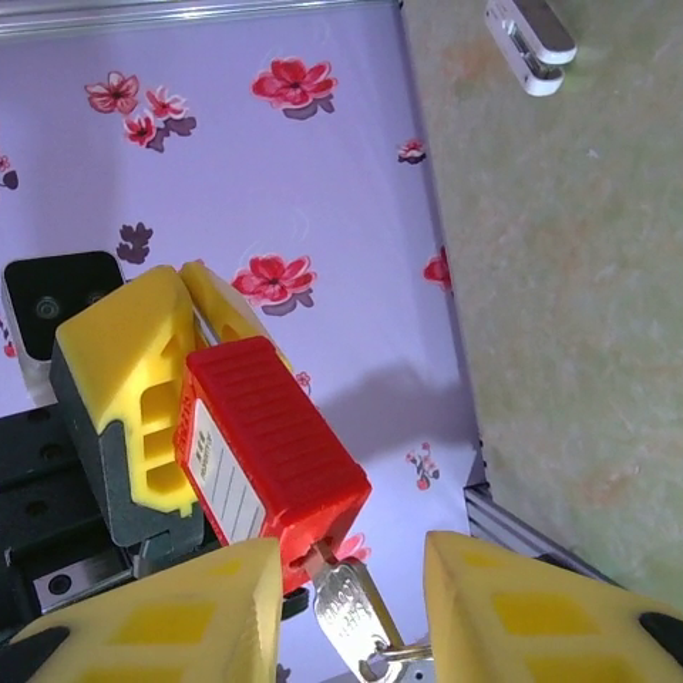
Measured point to point, the white matt label located at x=234, y=504 and the red padlock located at x=269, y=470 are 1.6 centimeters apart.
The physical width of the red padlock located at x=269, y=470 comes out to 4.6 centimeters.
